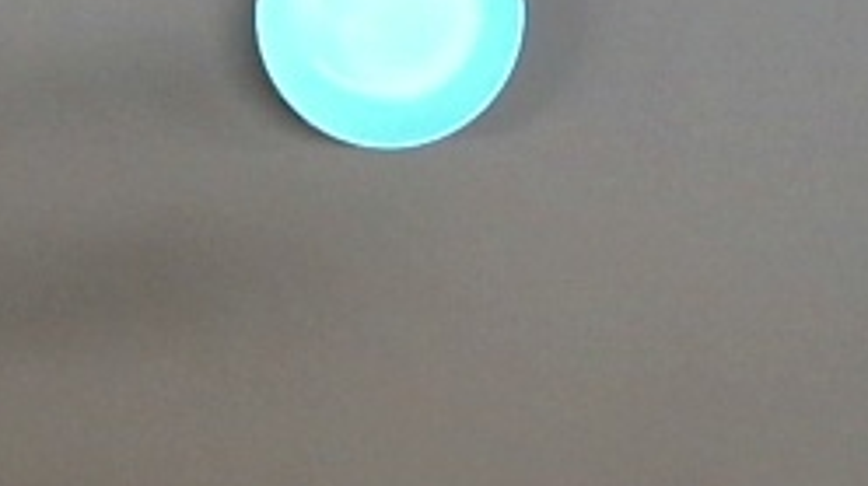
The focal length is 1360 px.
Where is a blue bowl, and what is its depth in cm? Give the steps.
Position in the image: (390, 8)
Edges: (257, 15), (523, 15)
Size in pixels = 523 - 257 = 266 px
Physical size ~ 12.1 cm
Depth = focal length * physical size / size in pixels = 1360 * 12.1 / 266 = 61.9 cm
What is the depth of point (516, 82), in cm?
65.1
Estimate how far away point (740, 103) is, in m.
0.651
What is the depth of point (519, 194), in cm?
66.2
